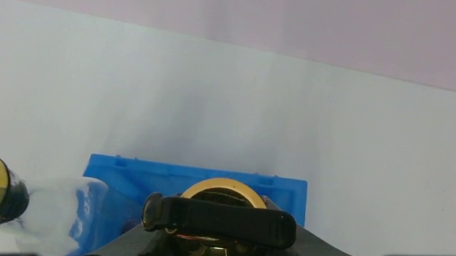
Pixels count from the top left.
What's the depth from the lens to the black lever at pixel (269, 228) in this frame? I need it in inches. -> In this image, the depth of the black lever at pixel (269, 228) is roughly 3.3 in.
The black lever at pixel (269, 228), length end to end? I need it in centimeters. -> The length of the black lever at pixel (269, 228) is about 4.4 cm.
